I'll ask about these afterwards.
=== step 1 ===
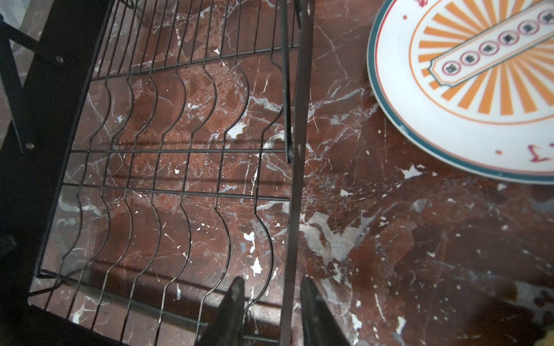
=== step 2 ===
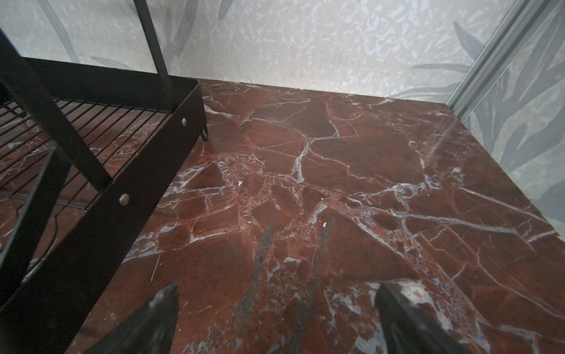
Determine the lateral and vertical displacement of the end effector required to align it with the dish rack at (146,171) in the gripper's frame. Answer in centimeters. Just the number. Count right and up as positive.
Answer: (-11, 2)
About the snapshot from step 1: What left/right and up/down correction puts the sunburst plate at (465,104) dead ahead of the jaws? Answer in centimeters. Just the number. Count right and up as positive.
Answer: (14, 7)
